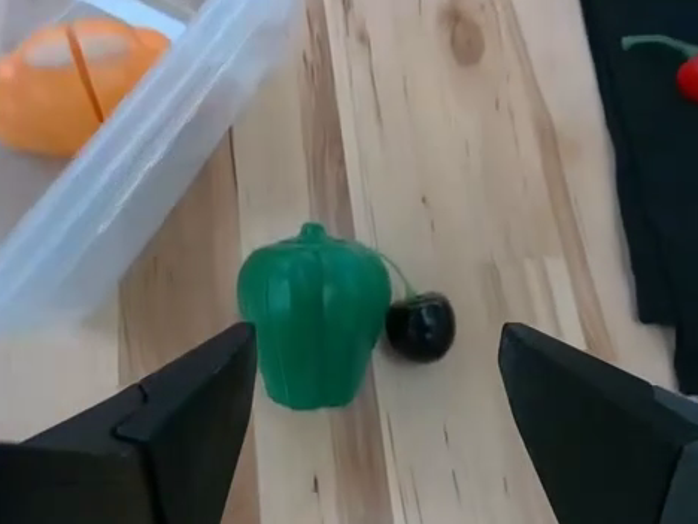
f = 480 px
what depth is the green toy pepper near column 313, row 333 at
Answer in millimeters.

141

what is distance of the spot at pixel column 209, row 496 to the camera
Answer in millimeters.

77

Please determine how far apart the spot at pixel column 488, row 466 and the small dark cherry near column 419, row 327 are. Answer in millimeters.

61

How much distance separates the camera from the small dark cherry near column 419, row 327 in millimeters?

167

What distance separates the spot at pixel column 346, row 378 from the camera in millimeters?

148

